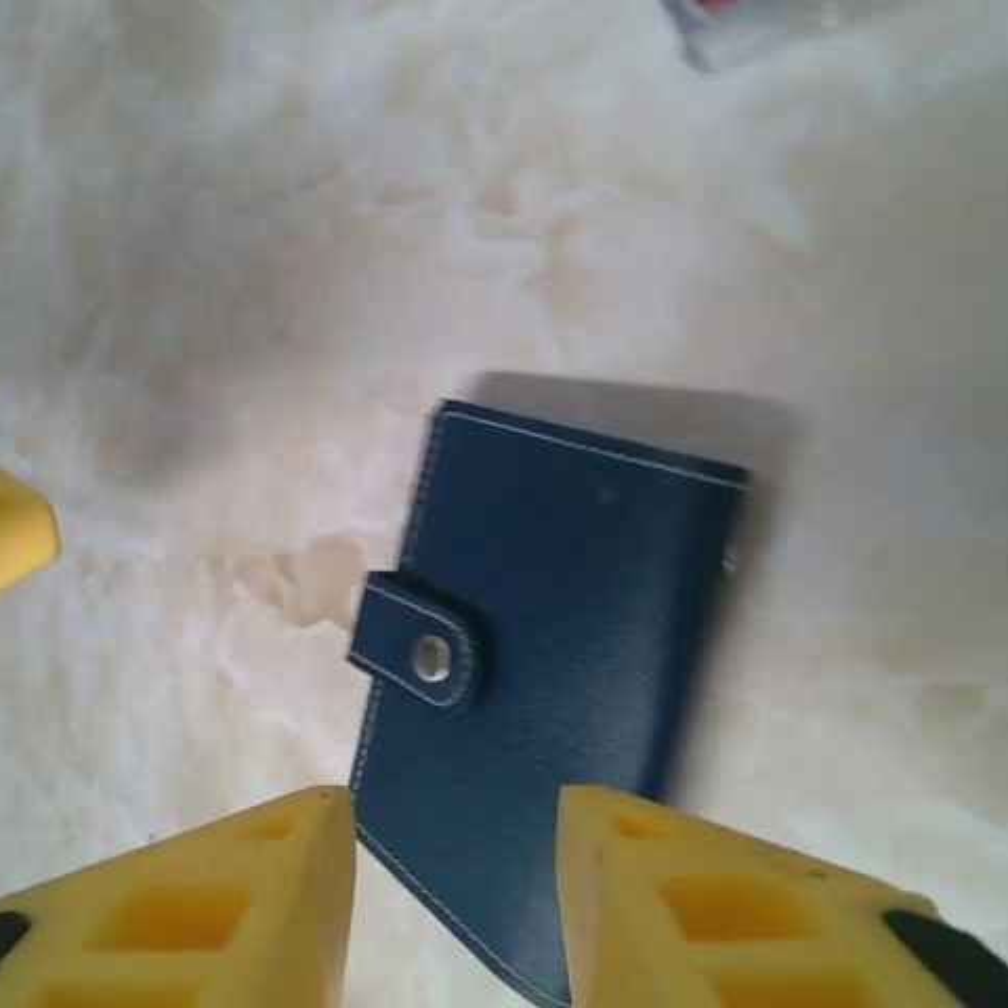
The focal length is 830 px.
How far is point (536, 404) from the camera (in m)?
0.181
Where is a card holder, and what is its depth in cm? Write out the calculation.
Pixel: (528, 645)
Endpoints: (447, 927), (587, 430)
Size in the image = √((587 − 447)² + (927 − 430)²) = 516 px
True size ≈ 10.5 cm
Depth = focal length × true size ÷ size in the image = 830 × 10.5 ÷ 516 = 16.9 cm
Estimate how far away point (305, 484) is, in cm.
23.6
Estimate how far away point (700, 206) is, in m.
0.157
